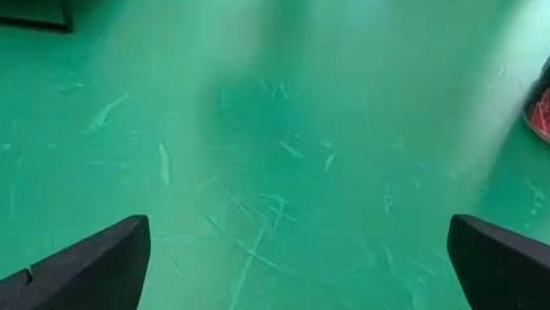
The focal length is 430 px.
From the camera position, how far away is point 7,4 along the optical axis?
13.53 inches

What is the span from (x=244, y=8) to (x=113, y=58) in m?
0.141

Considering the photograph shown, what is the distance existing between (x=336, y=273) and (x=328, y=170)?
7.0cm

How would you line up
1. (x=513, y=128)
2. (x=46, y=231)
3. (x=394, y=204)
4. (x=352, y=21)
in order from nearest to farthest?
(x=46, y=231) → (x=394, y=204) → (x=513, y=128) → (x=352, y=21)

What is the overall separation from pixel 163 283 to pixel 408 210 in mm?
135

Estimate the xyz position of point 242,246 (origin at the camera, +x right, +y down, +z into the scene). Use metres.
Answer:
(-0.016, 0.044, 0.204)

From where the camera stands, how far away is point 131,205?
0.214 m

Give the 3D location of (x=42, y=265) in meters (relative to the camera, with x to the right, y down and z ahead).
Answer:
(-0.042, 0.020, 0.075)

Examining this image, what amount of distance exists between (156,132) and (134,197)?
2.11 inches

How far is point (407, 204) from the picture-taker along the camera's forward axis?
239 mm

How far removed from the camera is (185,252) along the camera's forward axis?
19.7 cm

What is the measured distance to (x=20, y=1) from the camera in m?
0.350

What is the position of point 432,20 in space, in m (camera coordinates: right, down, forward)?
(0.155, -0.133, 0.426)

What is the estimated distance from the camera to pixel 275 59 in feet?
1.101

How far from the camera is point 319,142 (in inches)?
10.58

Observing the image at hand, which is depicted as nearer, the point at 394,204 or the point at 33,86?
the point at 394,204

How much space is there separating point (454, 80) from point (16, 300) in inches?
13.67

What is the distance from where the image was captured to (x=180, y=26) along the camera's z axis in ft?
1.173

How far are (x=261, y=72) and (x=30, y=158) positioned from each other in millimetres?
167

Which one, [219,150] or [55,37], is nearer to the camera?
[219,150]

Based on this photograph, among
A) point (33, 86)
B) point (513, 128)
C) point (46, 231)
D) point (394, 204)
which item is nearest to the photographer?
point (46, 231)

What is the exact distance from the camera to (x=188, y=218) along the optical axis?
212 mm
